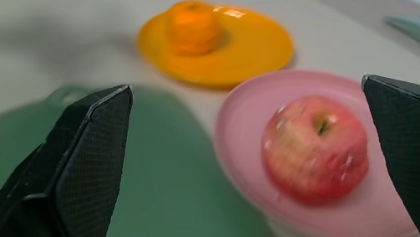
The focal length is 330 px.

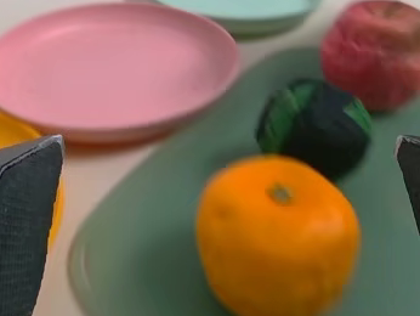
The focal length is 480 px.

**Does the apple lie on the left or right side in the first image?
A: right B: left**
A

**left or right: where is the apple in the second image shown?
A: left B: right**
B

